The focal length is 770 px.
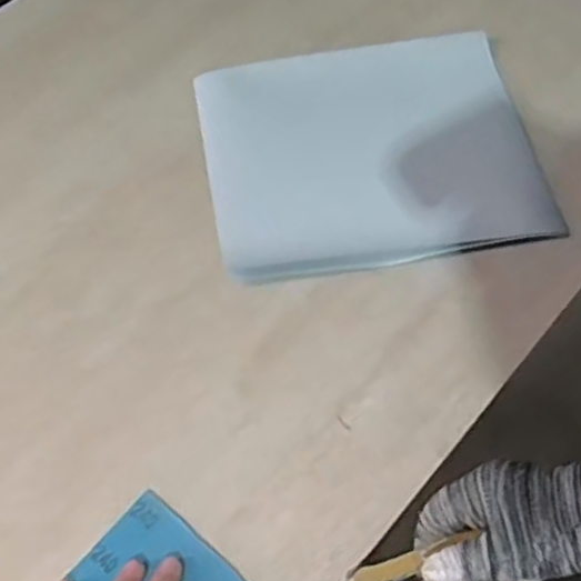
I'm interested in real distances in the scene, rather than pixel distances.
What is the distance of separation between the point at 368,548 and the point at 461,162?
12.37 inches

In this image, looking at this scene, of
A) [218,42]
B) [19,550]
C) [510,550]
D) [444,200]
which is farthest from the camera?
[218,42]

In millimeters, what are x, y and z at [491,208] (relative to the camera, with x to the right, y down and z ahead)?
(161, -66, 617)

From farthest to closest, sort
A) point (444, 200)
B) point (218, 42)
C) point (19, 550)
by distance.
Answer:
point (218, 42) > point (444, 200) > point (19, 550)

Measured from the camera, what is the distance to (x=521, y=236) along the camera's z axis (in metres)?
0.604

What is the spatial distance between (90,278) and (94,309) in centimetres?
2.9

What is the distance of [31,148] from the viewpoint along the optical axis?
0.670 metres

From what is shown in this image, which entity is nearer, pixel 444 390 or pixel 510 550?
pixel 510 550

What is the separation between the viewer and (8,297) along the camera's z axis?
23.50 inches

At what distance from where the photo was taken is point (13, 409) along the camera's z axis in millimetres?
555

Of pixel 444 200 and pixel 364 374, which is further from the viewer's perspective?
pixel 444 200

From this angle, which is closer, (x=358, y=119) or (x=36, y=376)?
(x=36, y=376)

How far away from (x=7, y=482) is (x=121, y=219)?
222 mm

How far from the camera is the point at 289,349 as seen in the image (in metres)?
0.570

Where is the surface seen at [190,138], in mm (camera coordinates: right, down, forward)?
(-86, -131, 666)

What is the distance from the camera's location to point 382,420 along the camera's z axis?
21.43 inches

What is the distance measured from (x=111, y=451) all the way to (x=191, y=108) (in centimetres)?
30.6

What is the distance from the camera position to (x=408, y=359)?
569 millimetres

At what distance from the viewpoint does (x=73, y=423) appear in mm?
547

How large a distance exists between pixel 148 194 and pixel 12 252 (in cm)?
11.7

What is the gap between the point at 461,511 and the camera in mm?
475

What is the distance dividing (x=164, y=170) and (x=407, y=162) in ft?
0.668

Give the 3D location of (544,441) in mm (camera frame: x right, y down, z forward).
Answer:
(456, 270, 1383)
